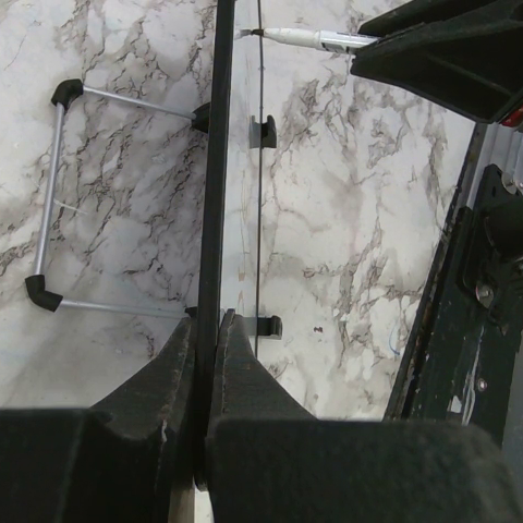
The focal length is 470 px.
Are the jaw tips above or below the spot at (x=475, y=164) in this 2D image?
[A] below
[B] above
A
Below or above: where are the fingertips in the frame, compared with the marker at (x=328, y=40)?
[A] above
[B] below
B
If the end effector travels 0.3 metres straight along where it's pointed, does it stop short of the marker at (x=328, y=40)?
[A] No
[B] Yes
A
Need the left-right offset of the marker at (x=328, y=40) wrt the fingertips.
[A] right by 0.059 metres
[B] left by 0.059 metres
A
